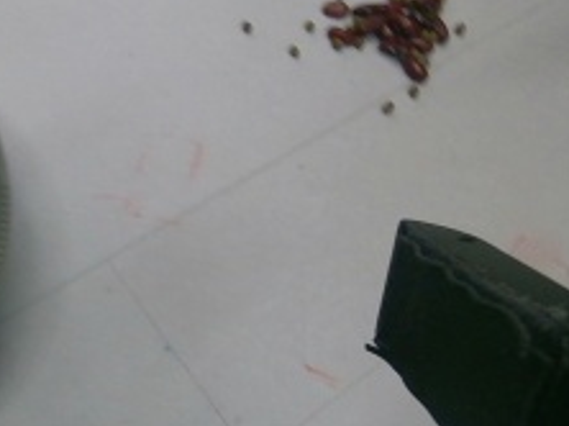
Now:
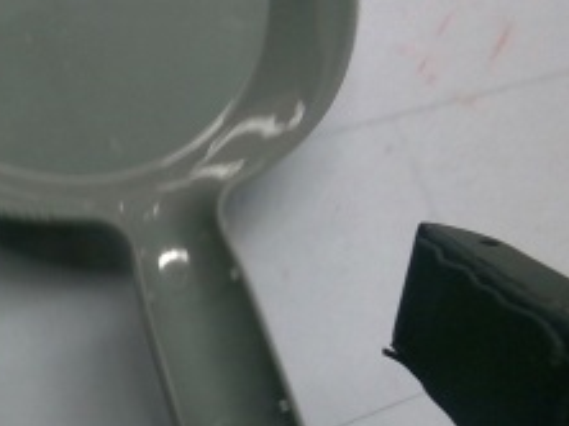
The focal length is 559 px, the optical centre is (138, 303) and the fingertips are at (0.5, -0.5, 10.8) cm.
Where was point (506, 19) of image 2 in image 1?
[196, 140]
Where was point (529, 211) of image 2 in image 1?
[254, 305]
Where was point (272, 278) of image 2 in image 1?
out of view
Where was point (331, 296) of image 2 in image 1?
out of view
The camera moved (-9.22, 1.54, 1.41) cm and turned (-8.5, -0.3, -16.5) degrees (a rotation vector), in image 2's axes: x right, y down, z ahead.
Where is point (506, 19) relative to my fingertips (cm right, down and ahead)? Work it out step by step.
Match in image 1: (196, 140)
Lens distortion: small
Without the rotation = (196, 140) rotated by (8.5, 0.3, 16.5) degrees = (261, 72)
Parallax in x = 261 − 506 = -245 px
Pixels from centre = 261 − 138 = 123 px
Depth = (focal length × move right − pixels from centre × move ahead) ÷ parallax = (559 × (-9.22) − 123 × 1.41) ÷ (-245) = (-5153.98 − 173.43) ÷ (-245) = -5327.41 ÷ (-245) = 21.7 cm
Right of the camera ≈ 14.5 cm
Down from the camera ≈ -11.2 cm
From the fingertips = (right, down, depth) − fingertips = (14.5, -11.2, 21.7) − (0.5, -0.5, 10.8) = (14.0, -10.7, 10.9) cm
Would the fingertips close on that exact spot? no
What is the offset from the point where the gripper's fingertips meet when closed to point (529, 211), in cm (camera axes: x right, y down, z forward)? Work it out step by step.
Match in image 1: (254, 305)
Lens distortion: small
Without the rotation = (254, 305) rotated by (8.5, 0.3, 16.5) degrees = (264, 256)
Parallax in x = 264 − 529 = -265 px
Pixels from centre = 264 − 138 = 126 px
Depth = (focal length × move right − pixels from centre × move ahead) ÷ parallax = (559 × (-9.22) − 126 × 1.41) ÷ (-265) = (-5153.98 − 177.66) ÷ (-265) = -5331.64 ÷ (-265) = 20.1 cm
Right of the camera = (x − centre x) × depth ÷ focal length = (529 − 138) × 20.1 ÷ 559 = 14.1 cm
Down from the camera = (y − centre y) × depth ÷ focal length = (211 − 303) × 20.1 ÷ 559 = -3.3 cm
From the fingertips = (right, down, depth) − fingertips = (14.1, -3.3, 20.1) − (0.5, -0.5, 10.8) = (13.6, -2.8, 9.3) cm
Would the fingertips close on that exact spot? no
